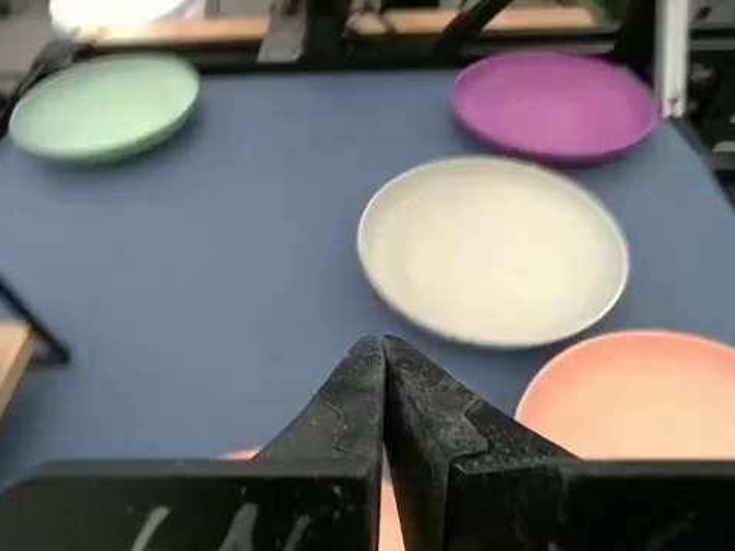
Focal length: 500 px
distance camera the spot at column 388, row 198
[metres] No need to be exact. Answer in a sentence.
The range from the camera to the spot at column 388, row 198 is 0.42 metres.
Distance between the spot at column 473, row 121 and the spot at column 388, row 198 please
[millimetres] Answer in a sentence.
distance from the spot at column 473, row 121 to the spot at column 388, row 198 is roughly 163 millimetres
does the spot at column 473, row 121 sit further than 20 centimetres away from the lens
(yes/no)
Yes.
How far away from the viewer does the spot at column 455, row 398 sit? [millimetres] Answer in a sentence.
The camera is separated from the spot at column 455, row 398 by 75 millimetres.
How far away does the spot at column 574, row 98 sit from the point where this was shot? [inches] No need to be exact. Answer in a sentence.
The distance from the camera to the spot at column 574, row 98 is 22 inches.
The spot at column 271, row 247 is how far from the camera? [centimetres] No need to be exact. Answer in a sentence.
Relative to the camera, the spot at column 271, row 247 sits at a depth of 41 centimetres.
